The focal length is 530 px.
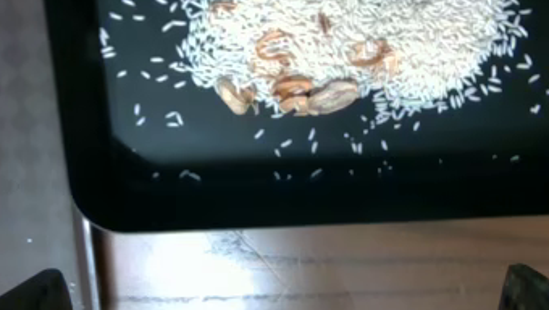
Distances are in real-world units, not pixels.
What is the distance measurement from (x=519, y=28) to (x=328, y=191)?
0.129 meters

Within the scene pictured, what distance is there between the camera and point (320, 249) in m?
0.299

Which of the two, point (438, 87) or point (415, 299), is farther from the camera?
point (415, 299)

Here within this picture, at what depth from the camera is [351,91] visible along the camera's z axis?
0.270 meters

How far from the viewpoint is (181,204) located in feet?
0.906

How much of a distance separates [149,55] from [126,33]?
0.016m

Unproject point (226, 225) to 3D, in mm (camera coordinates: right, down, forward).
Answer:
(-23, 34, 258)

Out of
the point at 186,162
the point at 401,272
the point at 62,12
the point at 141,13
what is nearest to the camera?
the point at 62,12

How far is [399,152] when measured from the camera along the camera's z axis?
0.281 metres

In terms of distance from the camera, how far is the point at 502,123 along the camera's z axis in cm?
27.7

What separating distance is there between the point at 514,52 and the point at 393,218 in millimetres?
106

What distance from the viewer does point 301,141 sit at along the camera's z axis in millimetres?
279

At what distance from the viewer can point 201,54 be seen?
265 millimetres

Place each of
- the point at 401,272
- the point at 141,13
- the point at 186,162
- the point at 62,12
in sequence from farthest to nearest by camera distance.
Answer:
the point at 401,272
the point at 186,162
the point at 141,13
the point at 62,12

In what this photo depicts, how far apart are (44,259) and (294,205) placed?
0.145 meters

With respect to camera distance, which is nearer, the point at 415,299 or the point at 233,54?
the point at 233,54

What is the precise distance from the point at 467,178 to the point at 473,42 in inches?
2.86

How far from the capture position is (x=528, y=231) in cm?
29.6

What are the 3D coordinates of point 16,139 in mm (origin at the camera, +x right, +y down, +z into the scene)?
(-137, -8, 278)

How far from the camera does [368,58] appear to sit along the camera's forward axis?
0.265 metres

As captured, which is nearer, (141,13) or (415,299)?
(141,13)

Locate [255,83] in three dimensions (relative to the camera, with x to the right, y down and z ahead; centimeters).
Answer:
(-1.0, -3.7, 26.9)

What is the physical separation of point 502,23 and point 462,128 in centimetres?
5.7
